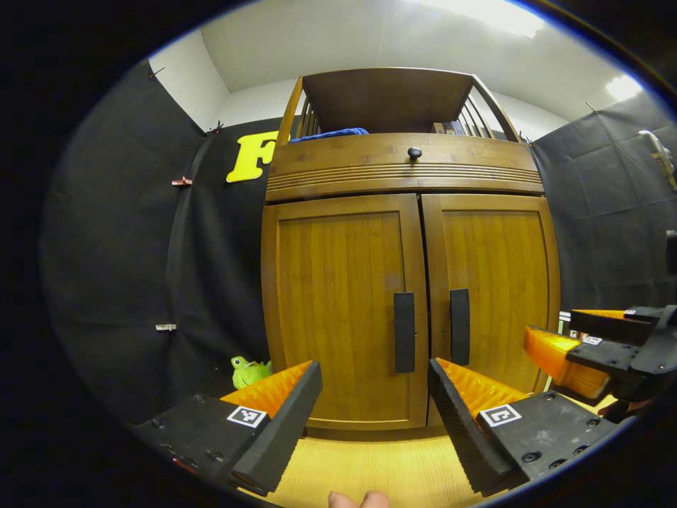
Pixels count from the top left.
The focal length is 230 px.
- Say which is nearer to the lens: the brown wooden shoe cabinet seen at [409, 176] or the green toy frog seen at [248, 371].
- Of the brown wooden shoe cabinet seen at [409, 176] and the green toy frog seen at [248, 371], the one in front from the camera's view is the brown wooden shoe cabinet.
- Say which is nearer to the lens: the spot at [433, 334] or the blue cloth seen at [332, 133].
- Of the spot at [433, 334] and the blue cloth seen at [332, 133], the one in front from the camera's view is the spot at [433, 334].
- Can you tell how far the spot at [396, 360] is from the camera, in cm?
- The spot at [396, 360] appears at a camera distance of 29.9 centimeters.
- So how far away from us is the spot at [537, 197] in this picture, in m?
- Along the camera's viewing axis, the spot at [537, 197] is 0.314 meters out.
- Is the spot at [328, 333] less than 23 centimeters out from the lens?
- No.
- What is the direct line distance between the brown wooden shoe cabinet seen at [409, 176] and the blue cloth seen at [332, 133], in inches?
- The brown wooden shoe cabinet seen at [409, 176] and the blue cloth seen at [332, 133] sit about 9.3 inches from each other.
